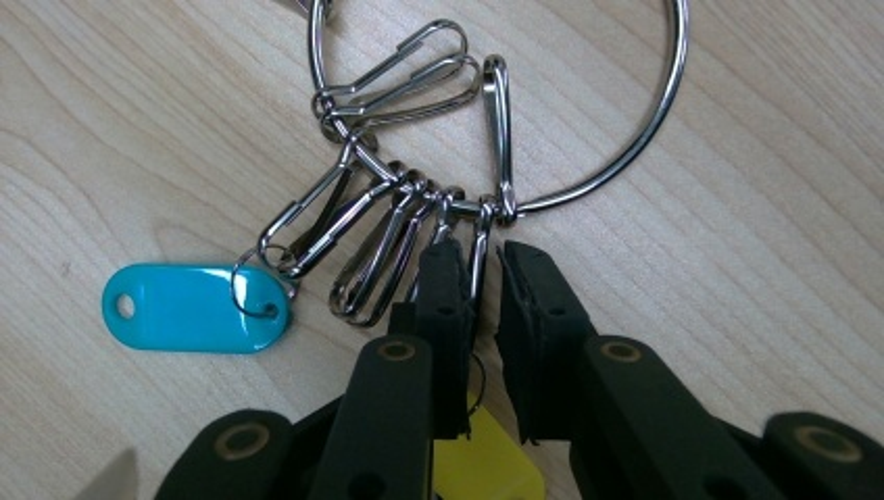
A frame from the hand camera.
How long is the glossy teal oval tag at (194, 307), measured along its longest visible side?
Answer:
Approximately 4.6 cm.
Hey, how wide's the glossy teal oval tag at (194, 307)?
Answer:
Approximately 2.1 cm.
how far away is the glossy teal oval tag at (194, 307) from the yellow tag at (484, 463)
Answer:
Approximately 7.9 cm.
